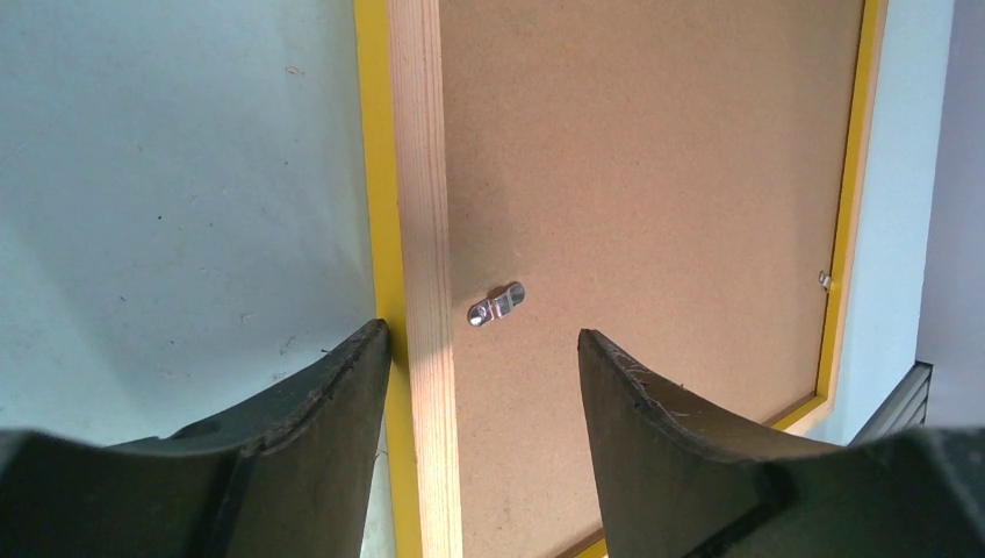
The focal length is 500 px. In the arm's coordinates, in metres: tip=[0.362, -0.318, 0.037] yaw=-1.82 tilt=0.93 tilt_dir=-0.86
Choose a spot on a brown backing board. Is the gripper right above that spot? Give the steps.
Brown backing board: pixel (647, 115)
Spot straight below the gripper: (454, 327)
Gap right in the image ≈ 0.096 m
Gap up in the image ≈ 0.075 m
Image right, in the arm's axes = (cos(yaw), sin(yaw)) = (cos(-1.82), sin(-1.82)) = (-0.247, -0.969)
Image up, in the arm's axes = (-sin(yaw), cos(yaw)) = (0.969, -0.247)
Move = gap right · image right + gap up · image up = 0.096 · (-0.247, -0.969) + 0.075 · (0.969, -0.247) = (0.049, -0.112) m
New position = tip + move = (0.362, -0.318) + (0.049, -0.112) = (0.411, -0.430) m
Length of the move = √(0.049² + (-0.112)²) = 0.122 m
Lined up (within 0.02 m)? 0.122 ≥ 0.02, so no
